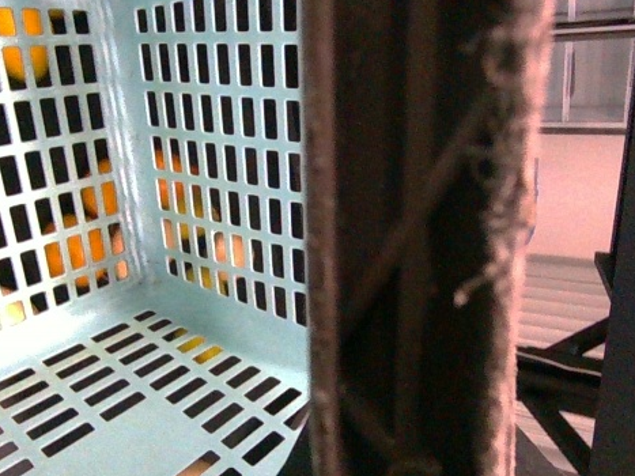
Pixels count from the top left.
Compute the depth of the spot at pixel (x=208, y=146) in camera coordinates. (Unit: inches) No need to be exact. 12
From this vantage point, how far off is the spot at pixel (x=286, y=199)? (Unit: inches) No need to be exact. 11
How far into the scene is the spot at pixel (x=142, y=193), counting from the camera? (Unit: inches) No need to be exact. 14
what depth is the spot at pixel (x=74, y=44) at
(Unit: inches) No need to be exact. 11
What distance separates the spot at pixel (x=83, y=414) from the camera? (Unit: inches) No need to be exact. 11
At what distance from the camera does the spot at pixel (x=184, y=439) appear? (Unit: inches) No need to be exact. 11
